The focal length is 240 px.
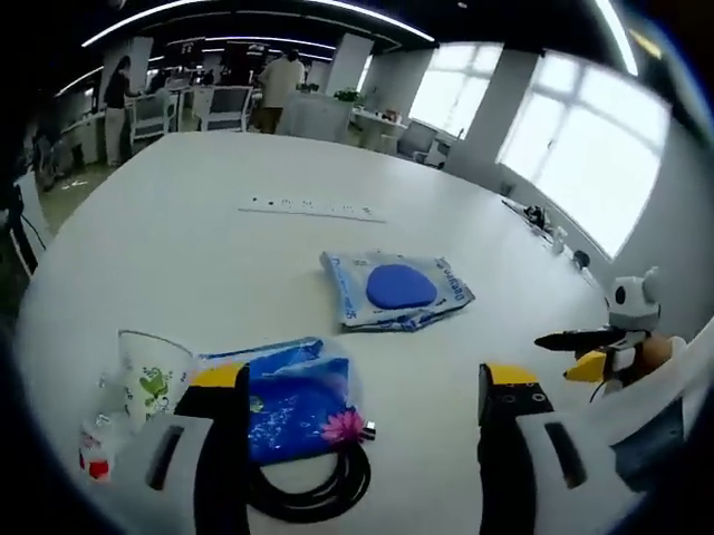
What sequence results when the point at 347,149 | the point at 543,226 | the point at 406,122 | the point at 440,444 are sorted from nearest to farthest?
the point at 440,444, the point at 347,149, the point at 543,226, the point at 406,122

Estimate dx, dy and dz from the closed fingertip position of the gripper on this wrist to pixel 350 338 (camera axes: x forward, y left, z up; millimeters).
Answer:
(130, 13, -32)

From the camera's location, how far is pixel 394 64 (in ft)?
13.49

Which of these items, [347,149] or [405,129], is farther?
[405,129]

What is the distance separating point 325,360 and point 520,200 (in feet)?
8.62

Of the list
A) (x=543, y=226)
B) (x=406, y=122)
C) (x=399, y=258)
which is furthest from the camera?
(x=406, y=122)

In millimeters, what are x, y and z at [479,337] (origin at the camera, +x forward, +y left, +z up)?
(314, -173, -110)

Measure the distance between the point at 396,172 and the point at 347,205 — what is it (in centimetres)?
42.2

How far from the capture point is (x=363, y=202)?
20.49 inches

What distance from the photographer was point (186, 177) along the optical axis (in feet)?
1.29

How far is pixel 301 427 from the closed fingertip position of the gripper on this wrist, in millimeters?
91

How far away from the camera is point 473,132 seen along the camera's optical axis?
2.51 m

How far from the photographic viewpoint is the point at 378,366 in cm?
23.8

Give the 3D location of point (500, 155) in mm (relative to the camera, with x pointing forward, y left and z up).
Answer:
(2209, -1592, 1281)

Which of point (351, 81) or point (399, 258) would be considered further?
point (351, 81)

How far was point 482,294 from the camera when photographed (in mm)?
399

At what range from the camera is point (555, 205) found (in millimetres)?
1671

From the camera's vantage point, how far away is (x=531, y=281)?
1.734ft

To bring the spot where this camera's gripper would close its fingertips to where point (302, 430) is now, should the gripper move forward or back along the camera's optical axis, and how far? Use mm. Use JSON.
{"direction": "forward", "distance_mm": 19}

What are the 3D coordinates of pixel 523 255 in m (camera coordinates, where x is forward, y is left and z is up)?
(0.648, -0.525, 0.029)

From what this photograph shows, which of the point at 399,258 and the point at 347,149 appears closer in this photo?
the point at 399,258

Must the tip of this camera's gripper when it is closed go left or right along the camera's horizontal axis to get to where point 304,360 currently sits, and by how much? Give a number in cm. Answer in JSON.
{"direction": "left", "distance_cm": 5.2}

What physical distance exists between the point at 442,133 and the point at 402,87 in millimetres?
2047

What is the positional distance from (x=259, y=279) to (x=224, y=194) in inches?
9.37

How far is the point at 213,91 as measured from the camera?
1440 mm

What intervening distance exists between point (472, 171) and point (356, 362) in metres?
1.71

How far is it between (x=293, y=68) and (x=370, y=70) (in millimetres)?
4044
